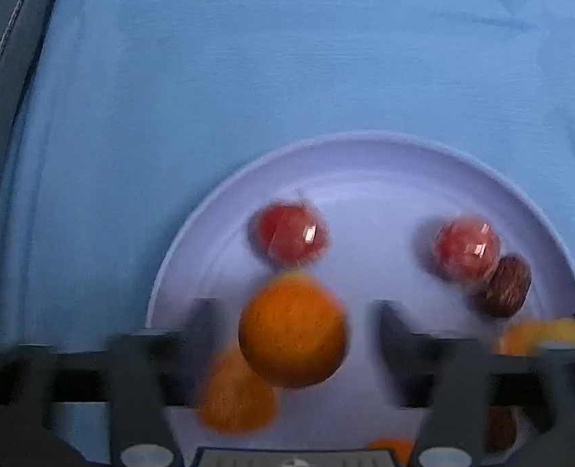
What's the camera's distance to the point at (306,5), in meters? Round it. 0.32 meters
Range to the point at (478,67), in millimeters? 299 millimeters
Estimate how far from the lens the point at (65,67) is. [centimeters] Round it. 28 centimeters
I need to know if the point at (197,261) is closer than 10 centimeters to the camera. no
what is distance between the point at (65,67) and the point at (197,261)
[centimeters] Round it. 16 centimeters
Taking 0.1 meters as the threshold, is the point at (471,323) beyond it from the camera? yes
